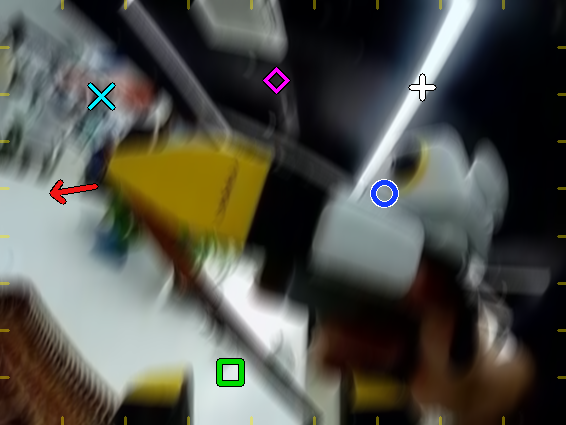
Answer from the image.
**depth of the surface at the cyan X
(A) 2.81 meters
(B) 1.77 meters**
A

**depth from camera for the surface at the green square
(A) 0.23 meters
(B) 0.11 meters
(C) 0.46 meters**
C

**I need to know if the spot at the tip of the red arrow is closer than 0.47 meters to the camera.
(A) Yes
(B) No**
B

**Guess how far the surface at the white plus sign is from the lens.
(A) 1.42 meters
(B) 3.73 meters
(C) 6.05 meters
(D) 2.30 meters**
A

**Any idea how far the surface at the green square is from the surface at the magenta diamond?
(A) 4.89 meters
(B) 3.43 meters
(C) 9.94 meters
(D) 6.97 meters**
B

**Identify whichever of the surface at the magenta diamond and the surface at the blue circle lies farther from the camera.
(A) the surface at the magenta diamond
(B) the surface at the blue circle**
A

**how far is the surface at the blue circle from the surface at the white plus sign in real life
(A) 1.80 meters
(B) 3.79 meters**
A

